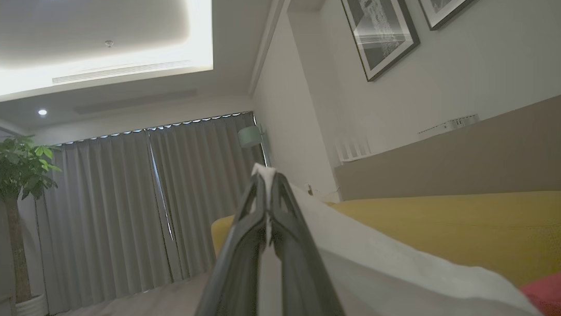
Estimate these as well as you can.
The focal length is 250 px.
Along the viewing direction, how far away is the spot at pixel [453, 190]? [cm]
95 centimetres.
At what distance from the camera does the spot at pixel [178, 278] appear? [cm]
320 centimetres.
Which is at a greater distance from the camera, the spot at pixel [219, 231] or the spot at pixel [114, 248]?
The spot at pixel [114, 248].
